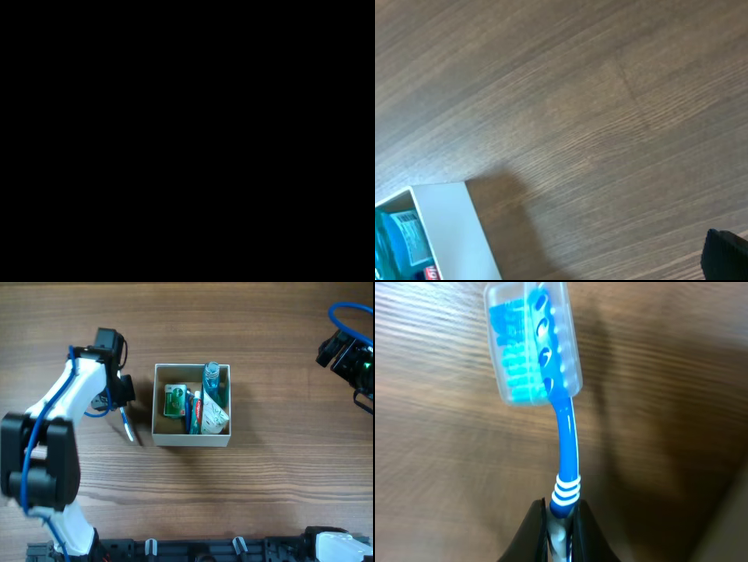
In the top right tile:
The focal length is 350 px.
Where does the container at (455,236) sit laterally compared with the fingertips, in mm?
Centering the tool tip on the container at (455,236) calls for a sideways translation of 96 mm left.

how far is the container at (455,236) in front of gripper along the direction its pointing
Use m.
The approach-axis offset between the TCP and the container at (455,236) is 0.217 m.

